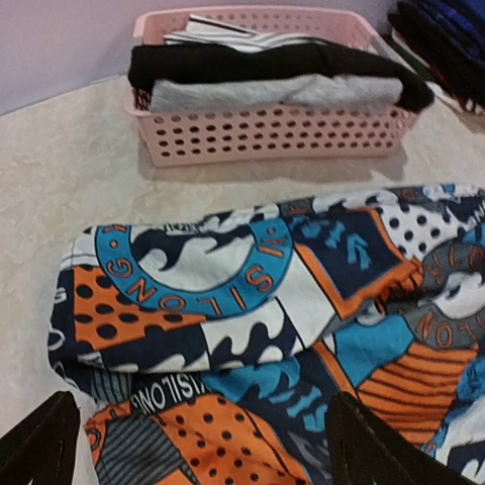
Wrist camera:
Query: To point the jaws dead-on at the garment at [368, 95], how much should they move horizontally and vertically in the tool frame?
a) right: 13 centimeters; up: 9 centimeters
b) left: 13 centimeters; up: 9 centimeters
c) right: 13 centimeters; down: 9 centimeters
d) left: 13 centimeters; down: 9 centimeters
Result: a
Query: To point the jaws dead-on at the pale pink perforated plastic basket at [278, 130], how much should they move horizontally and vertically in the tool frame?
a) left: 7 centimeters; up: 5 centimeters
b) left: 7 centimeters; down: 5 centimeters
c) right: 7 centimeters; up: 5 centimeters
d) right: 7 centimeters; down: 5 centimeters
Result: c
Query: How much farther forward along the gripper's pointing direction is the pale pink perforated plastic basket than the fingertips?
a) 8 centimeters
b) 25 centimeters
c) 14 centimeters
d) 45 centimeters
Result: b
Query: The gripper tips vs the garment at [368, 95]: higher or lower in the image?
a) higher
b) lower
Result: b
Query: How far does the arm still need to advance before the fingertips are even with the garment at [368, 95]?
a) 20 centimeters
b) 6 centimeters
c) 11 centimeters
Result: a
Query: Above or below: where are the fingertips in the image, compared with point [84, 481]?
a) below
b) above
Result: b
